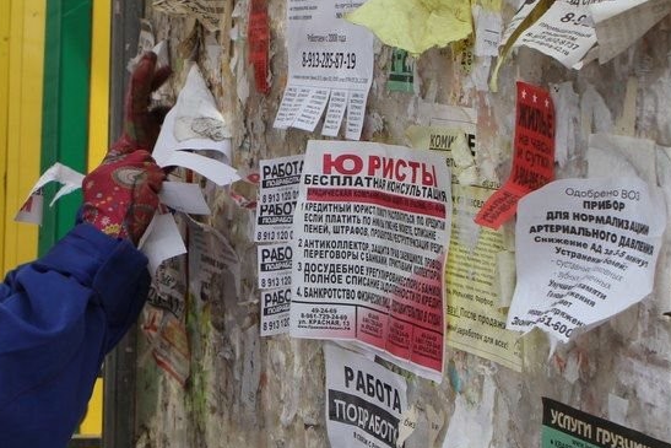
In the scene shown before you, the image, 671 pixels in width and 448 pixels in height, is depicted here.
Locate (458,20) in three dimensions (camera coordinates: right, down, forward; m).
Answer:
(0.12, -0.20, 1.47)

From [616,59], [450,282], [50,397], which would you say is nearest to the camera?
[616,59]

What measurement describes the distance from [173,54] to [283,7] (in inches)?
16.4

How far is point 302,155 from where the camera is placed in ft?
5.98

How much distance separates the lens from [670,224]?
1185 millimetres

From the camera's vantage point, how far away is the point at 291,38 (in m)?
1.86

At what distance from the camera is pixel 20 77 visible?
3.95 meters

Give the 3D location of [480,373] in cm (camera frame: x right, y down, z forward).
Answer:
(14, 14, 147)

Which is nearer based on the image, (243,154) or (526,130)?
(526,130)

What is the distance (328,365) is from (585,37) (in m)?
0.67

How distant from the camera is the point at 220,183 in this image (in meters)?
1.93

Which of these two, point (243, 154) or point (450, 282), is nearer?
point (450, 282)

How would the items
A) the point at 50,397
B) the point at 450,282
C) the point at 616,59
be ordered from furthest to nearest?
1. the point at 50,397
2. the point at 450,282
3. the point at 616,59

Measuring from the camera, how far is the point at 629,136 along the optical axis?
123cm

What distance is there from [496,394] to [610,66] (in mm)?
360

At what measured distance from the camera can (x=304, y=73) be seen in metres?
1.82

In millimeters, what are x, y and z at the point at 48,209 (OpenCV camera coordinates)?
(-729, -36, 3736)

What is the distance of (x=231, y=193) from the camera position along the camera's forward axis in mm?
2021

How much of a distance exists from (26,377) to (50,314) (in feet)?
0.31

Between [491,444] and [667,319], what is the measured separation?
314 millimetres

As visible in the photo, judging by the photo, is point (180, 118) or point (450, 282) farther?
point (180, 118)

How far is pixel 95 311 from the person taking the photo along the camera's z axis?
1.99 m

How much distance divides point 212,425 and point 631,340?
3.26ft
